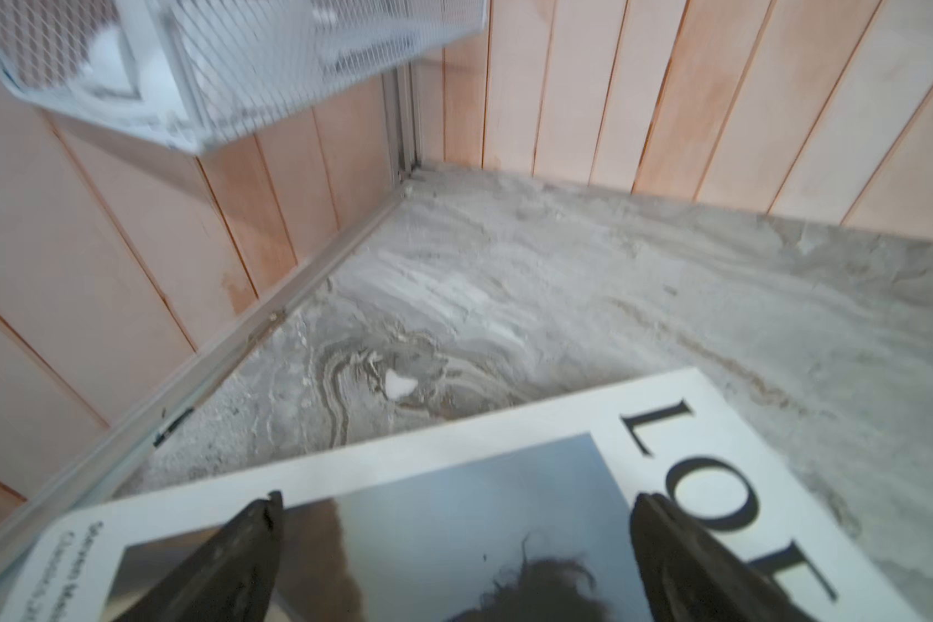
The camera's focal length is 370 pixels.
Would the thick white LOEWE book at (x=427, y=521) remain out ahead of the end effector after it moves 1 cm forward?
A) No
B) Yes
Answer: B
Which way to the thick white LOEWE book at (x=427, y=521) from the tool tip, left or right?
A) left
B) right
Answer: A
